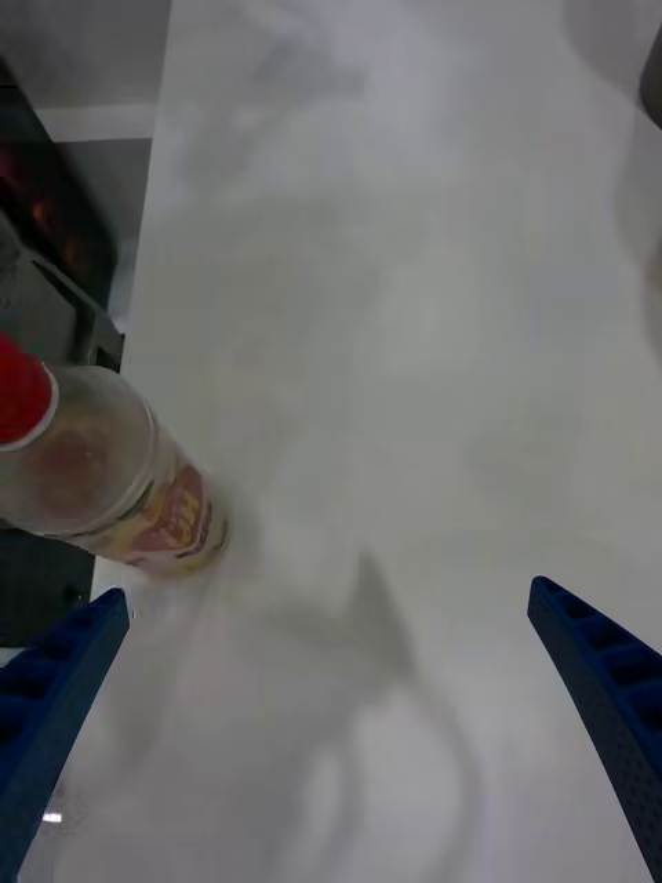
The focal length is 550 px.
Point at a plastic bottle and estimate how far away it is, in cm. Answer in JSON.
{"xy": [104, 483], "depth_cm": 19.0}
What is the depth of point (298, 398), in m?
0.370
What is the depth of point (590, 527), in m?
0.334
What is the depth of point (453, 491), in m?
0.345
